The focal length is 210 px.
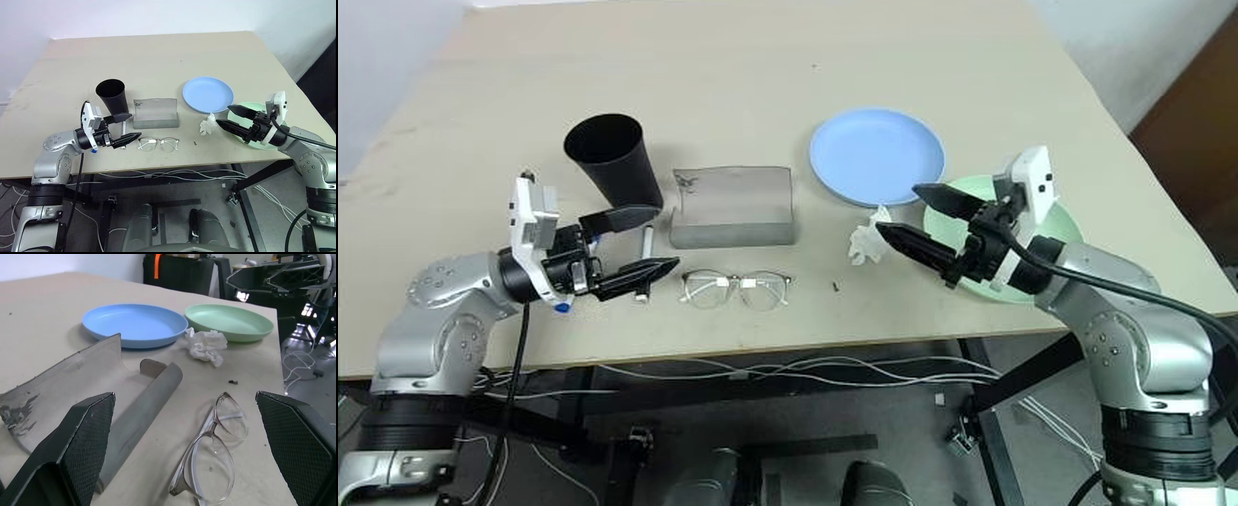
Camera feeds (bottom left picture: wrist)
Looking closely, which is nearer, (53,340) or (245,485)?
(245,485)

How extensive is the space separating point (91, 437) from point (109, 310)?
1.357ft

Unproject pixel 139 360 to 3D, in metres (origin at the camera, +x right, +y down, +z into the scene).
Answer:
(-0.043, -0.031, 0.314)

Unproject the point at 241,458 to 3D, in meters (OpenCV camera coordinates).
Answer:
(0.067, 0.070, 0.187)

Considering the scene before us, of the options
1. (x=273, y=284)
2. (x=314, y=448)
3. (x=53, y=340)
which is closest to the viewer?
(x=314, y=448)

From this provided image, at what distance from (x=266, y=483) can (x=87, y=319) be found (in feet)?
1.190

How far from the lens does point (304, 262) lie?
0.235 meters

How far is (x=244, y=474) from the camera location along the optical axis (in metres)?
0.174

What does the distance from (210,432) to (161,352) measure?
17.3 centimetres

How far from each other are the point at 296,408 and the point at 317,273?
242 millimetres

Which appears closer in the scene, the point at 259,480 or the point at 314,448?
the point at 314,448

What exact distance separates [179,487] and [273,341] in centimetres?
37.0

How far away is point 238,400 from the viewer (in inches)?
9.99

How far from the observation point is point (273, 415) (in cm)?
8.5

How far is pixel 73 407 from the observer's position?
7.6 cm

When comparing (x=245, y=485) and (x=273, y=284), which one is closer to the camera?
(x=245, y=485)

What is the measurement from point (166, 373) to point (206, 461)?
0.098 metres

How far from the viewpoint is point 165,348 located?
1.148 feet

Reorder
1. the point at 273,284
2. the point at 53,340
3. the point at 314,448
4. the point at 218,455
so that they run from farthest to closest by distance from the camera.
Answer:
the point at 53,340
the point at 273,284
the point at 218,455
the point at 314,448

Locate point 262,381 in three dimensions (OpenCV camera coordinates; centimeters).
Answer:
(13.3, 0.1, 29.3)

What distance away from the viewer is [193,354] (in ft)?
1.061

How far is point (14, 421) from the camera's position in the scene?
171 millimetres

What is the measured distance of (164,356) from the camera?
0.330 meters
